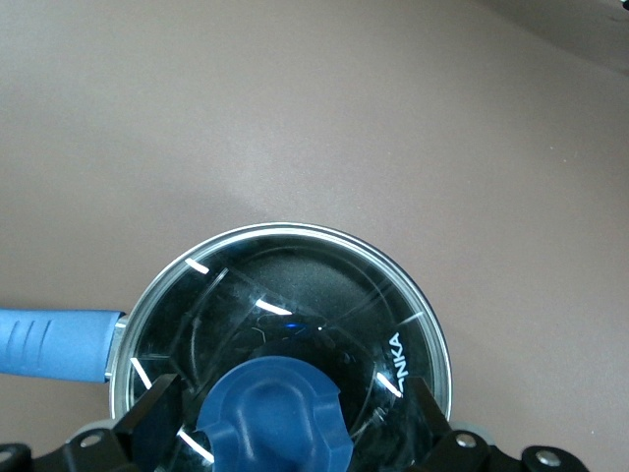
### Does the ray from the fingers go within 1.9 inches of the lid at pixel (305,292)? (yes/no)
yes

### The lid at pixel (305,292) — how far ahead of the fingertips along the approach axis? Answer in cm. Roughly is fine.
7 centimetres

